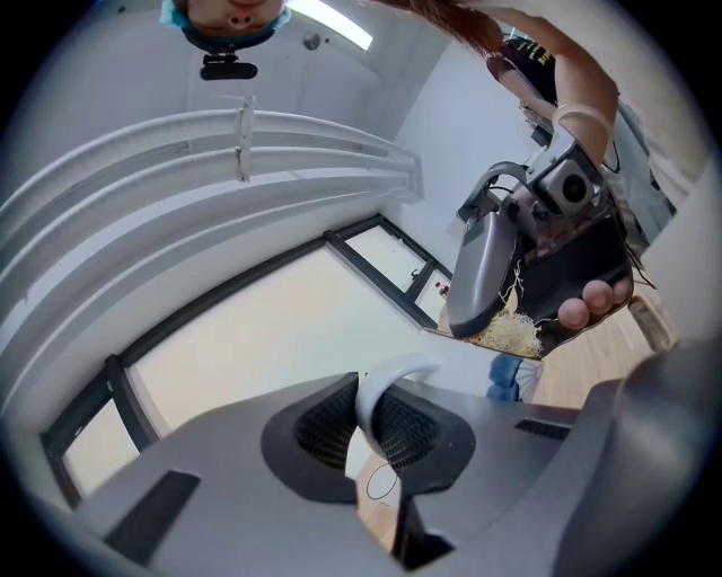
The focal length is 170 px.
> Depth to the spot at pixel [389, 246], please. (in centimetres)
154.1 cm.
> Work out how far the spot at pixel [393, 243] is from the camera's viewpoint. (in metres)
1.576 m.
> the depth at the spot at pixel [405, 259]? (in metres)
1.500 m.
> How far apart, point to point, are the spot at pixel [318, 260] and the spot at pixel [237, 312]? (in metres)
0.666 m.
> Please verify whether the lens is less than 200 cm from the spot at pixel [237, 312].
Yes.
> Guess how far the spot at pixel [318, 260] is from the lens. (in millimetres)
1265 mm.
